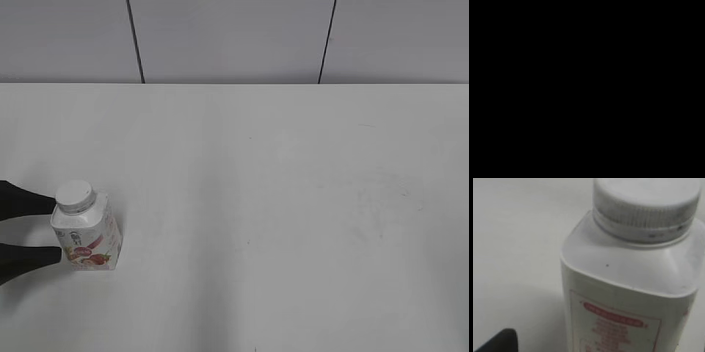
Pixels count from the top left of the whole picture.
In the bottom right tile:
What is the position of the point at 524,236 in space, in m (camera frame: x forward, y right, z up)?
(0.261, -0.057, 0.026)

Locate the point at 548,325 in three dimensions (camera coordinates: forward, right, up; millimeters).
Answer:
(195, -27, -41)

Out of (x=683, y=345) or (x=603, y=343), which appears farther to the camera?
(x=683, y=345)

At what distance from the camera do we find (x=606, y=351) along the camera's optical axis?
0.131 m

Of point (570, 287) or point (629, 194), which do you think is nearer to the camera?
point (629, 194)

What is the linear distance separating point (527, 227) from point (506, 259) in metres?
0.045

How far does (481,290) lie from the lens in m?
0.216

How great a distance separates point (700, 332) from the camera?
19.3 centimetres

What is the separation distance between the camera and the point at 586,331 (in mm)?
128

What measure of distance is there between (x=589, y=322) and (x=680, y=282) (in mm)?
43

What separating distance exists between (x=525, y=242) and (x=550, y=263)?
0.112ft

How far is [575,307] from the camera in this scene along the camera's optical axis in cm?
12.1

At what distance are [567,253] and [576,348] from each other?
5.8 cm

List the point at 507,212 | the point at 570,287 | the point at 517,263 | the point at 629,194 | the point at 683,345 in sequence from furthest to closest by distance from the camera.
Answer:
the point at 507,212 > the point at 517,263 > the point at 683,345 > the point at 570,287 > the point at 629,194

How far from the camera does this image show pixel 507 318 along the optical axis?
199 millimetres

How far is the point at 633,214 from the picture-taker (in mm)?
92

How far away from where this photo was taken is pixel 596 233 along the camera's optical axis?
0.105 m
